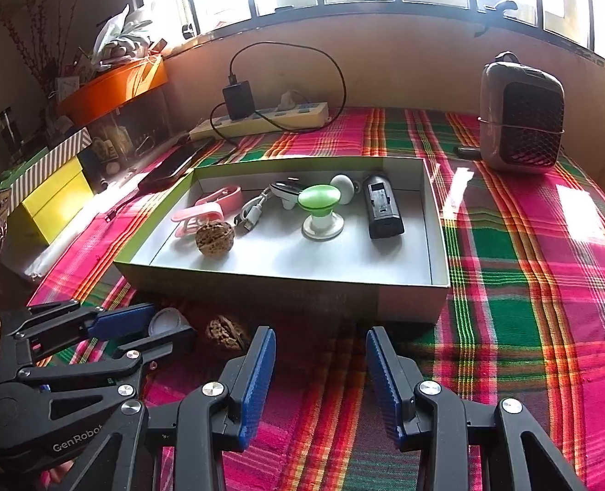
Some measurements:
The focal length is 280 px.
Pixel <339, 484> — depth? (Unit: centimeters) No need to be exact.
10 cm

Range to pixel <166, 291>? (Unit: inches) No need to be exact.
8 in

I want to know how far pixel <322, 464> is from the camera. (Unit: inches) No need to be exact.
4 in

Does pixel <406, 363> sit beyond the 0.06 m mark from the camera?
yes

